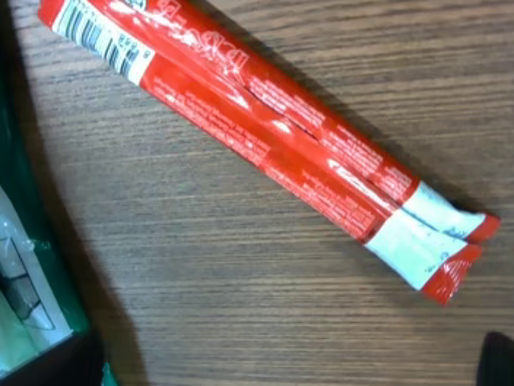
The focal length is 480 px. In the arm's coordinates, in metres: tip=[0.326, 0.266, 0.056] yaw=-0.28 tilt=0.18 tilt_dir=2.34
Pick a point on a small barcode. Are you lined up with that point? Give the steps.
Small barcode: pixel (82, 22)
Spot straight below the gripper: (321, 219)
Error right in the picture ≈ -0.070 m
Error up in the picture ≈ 0.062 m
Picture right, in the arm's axes = (cos(yaw), sin(yaw)) = (cos(-0.28), sin(-0.28)) = (0.961, -0.276)
Picture up, in the arm's axes = (-sin(yaw), cos(yaw)) = (0.276, 0.961)
Move = error right * picture right + error up * picture up = -0.070 * (0.961, -0.276) + 0.062 * (0.276, 0.961) = (-0.050, 0.079) m
New position = tip + move = (0.326, 0.266) + (-0.050, 0.079) = (0.276, 0.345) m
Length of the move = sqrt((-0.050)^2 + 0.079^2) = 0.093 m
Lined up (within 0.02 m)? 0.093 >= 0.02, so no
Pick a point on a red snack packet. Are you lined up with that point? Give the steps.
Red snack packet: pixel (186, 35)
Spot straight below the gripper: (321, 219)
Error right in the picture ≈ -0.038 m
Error up in the picture ≈ 0.059 m
Picture right, in the arm's axes = (cos(yaw), sin(yaw)) = (cos(-0.28), sin(-0.28)) = (0.961, -0.276)
Picture up, in the arm's axes = (-sin(yaw), cos(yaw)) = (0.276, 0.961)
Move = error right * picture right + error up * picture up = -0.038 * (0.961, -0.276) + 0.059 * (0.276, 0.961) = (-0.020, 0.067) m
New position = tip + move = (0.326, 0.266) + (-0.020, 0.067) = (0.306, 0.333) m
Length of the move = sqrt((-0.020)^2 + 0.067^2) = 0.070 m
Lined up (within 0.02 m)? 0.070 >= 0.02, so no
